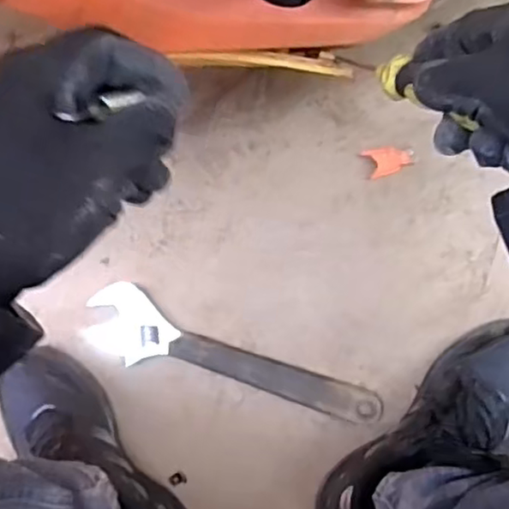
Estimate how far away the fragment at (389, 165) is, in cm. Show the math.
Edges: (360, 154), (413, 161)
Actual span ≈ 4.9 cm
Apparent span = √((413 − 360)² + (161 − 154)²) = 53 px
Focal length ≈ 640 px
Distance from the camera = focal length × actual span / apparent span = 640 × 4.9 / 53 = 59.2 cm
